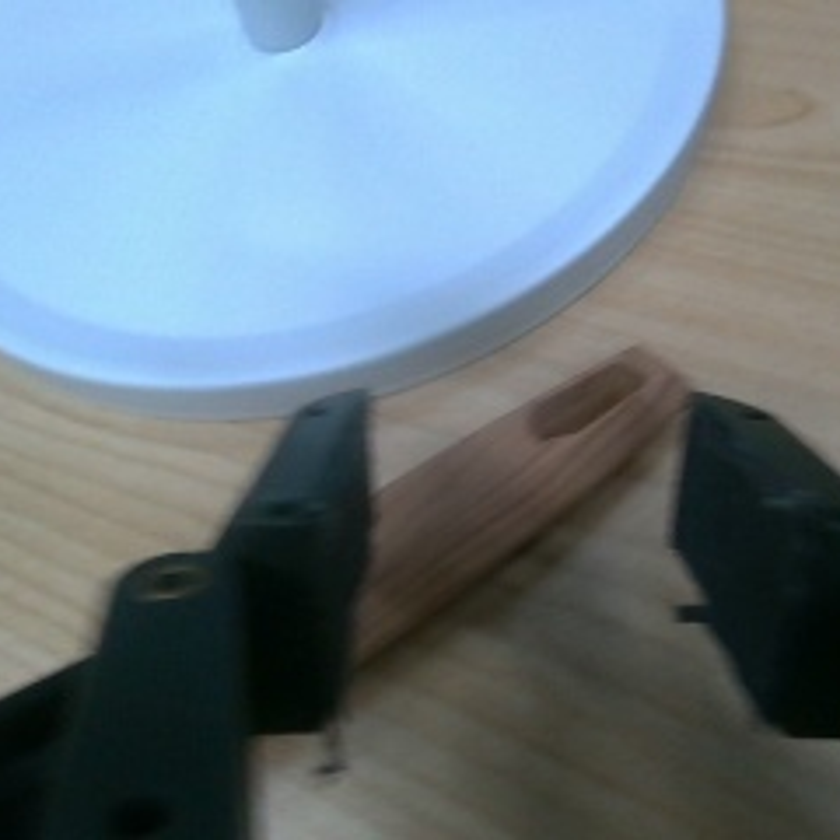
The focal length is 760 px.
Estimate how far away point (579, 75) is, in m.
0.172
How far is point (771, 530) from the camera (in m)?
0.076
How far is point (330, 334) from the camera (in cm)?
14.8
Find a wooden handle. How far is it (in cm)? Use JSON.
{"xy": [474, 502], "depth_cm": 13.3}
